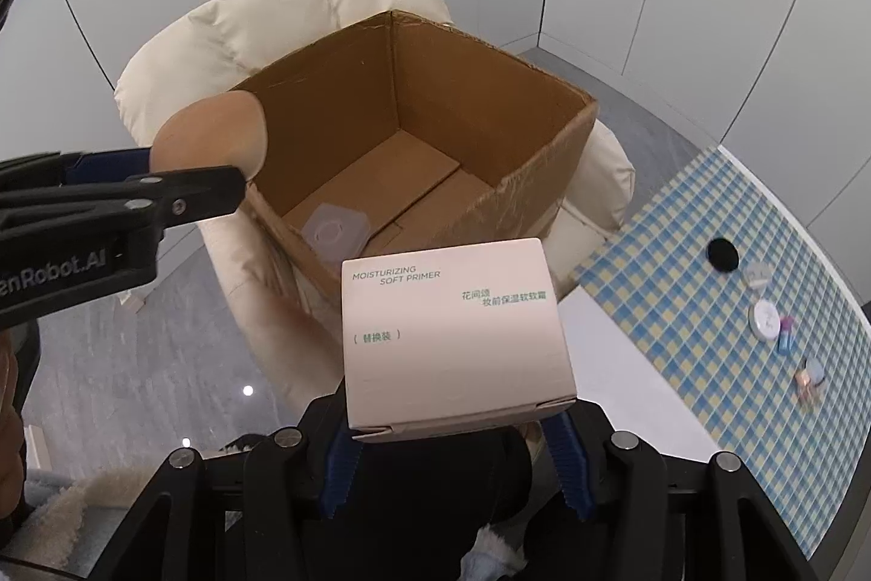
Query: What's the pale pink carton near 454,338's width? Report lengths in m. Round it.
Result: I'd put it at 0.05 m.
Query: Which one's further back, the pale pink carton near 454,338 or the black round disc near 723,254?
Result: That would be the black round disc.
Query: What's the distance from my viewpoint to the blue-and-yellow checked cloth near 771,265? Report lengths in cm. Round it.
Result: The depth is 41 cm.
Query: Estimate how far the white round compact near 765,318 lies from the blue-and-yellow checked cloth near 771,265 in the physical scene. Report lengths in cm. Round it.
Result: That's roughly 11 cm.
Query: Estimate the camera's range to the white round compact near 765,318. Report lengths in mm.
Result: It's 360 mm away.
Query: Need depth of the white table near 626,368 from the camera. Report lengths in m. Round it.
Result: Maybe 0.36 m.
